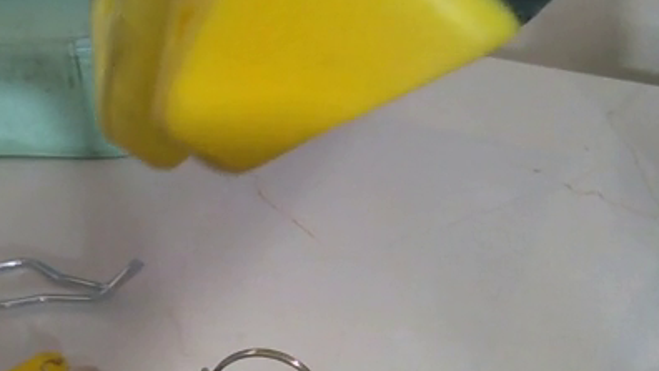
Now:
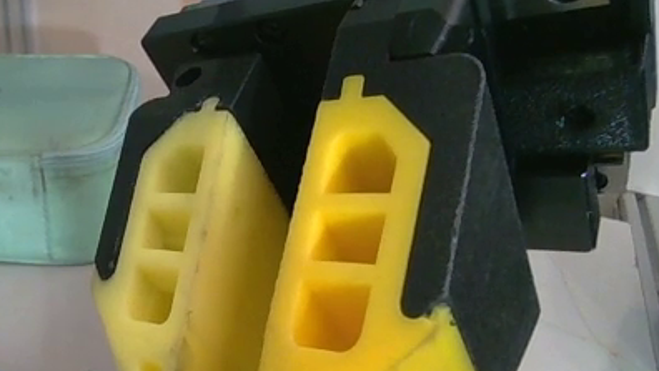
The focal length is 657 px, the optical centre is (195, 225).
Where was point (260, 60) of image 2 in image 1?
moved
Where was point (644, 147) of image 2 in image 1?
moved
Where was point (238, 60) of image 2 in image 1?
moved
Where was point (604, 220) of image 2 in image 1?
out of view
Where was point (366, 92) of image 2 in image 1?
moved
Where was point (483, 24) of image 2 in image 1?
moved
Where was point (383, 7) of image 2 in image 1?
moved
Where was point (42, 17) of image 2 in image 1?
out of view
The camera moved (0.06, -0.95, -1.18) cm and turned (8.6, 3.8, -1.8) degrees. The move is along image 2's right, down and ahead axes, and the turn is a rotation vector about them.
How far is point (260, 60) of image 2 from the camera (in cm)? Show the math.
Same point in image 1: it moved, so can't triangulate
Estimated depth: about 12.9 cm
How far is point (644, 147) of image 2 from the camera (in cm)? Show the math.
Same point in image 1: it moved, so can't triangulate
Estimated depth: about 11.6 cm
